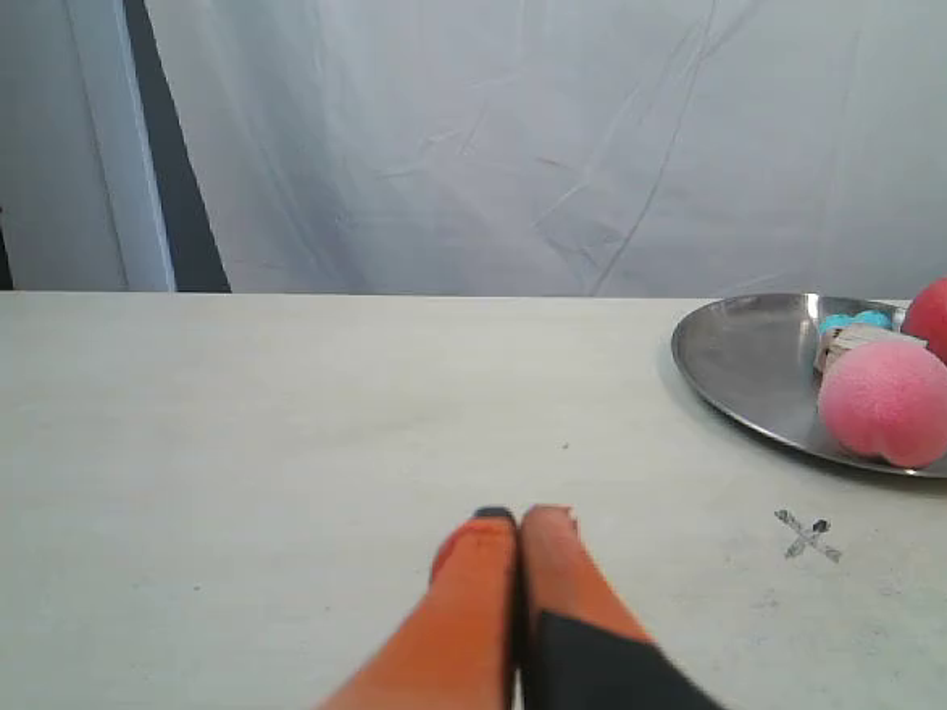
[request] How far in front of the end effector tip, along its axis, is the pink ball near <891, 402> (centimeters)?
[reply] 31.4
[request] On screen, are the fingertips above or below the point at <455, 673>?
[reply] above
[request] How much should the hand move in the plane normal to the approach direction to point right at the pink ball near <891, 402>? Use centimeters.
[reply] 21.2 to the right, 11.4 down
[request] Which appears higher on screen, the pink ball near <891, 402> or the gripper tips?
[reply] the pink ball near <891, 402>
